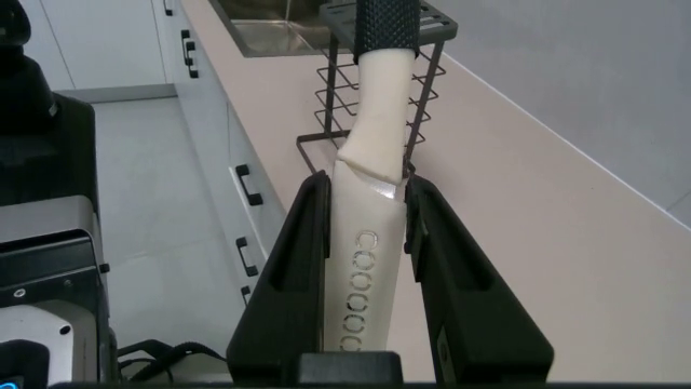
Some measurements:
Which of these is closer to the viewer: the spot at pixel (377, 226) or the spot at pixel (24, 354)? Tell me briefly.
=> I'd say the spot at pixel (377, 226).
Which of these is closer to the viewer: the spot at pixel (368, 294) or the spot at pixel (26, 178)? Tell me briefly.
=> I'd say the spot at pixel (368, 294).
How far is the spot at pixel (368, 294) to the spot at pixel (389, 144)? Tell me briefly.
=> 1.9 inches or so.
